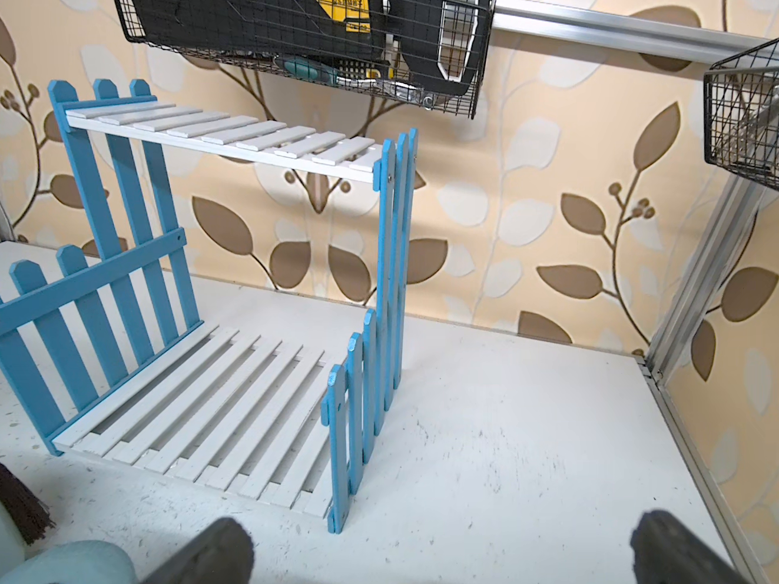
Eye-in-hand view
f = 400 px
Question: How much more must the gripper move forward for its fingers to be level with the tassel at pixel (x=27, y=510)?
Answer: Close to 14.6 cm.

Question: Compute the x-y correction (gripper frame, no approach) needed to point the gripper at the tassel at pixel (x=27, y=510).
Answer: You'd move 31.8 cm to the left and 17.6 cm down.

